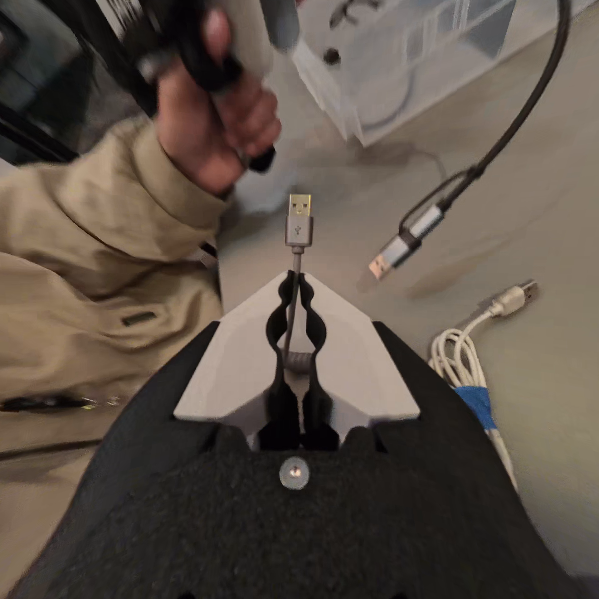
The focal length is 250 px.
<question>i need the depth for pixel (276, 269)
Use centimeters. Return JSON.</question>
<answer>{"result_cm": 26.5}</answer>
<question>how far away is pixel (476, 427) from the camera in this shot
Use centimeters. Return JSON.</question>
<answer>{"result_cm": 6.1}</answer>
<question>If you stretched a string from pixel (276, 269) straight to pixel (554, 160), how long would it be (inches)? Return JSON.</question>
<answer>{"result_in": 9.5}</answer>
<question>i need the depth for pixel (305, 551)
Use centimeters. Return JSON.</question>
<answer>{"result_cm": 4.0}</answer>
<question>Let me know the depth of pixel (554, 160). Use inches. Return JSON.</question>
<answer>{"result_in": 7.5}</answer>
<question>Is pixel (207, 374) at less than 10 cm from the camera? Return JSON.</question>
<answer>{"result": true}</answer>
